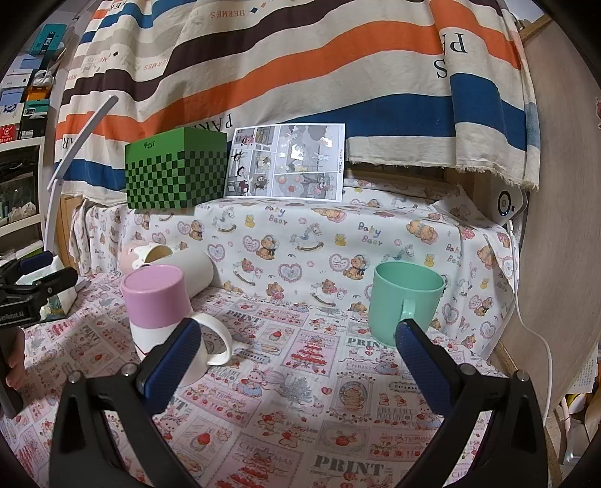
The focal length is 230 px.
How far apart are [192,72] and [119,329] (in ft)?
1.544

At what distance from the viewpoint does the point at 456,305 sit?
0.879ft

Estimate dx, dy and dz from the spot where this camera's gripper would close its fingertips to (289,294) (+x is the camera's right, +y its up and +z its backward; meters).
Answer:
(-0.015, -0.028, -0.227)

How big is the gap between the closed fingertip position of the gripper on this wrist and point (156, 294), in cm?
11.7

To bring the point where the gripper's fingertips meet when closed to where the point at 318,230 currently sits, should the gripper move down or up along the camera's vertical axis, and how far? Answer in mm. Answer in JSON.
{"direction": "up", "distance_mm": 67}

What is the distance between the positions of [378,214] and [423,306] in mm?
135

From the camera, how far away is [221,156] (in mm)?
400

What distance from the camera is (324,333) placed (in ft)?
0.937

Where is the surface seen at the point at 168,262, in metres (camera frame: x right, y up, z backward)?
(-0.183, -0.014, -0.286)

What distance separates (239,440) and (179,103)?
0.549 m

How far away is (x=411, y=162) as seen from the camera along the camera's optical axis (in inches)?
11.23

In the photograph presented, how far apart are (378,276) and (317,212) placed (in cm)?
11.7

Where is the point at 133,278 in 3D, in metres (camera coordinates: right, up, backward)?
(-0.150, -0.023, -0.169)

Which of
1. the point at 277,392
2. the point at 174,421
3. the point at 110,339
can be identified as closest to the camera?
the point at 174,421

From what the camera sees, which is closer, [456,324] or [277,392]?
[277,392]

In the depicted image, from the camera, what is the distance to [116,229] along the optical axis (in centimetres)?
42.6

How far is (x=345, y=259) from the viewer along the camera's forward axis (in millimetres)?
317

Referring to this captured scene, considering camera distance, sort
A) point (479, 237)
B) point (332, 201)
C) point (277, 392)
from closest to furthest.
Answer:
point (277, 392) → point (479, 237) → point (332, 201)

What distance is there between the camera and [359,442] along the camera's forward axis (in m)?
0.135

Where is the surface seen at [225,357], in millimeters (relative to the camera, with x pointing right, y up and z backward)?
(-75, -107, -210)

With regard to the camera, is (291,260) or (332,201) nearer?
(291,260)

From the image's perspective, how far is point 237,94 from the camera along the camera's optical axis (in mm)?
396

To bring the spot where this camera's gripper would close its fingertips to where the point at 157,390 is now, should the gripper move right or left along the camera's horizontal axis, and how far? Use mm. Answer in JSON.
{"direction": "left", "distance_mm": 51}

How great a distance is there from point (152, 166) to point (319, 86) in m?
0.338

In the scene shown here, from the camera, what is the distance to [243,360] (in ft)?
0.751

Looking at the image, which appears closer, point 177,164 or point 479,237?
point 479,237

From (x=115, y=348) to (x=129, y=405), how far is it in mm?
249
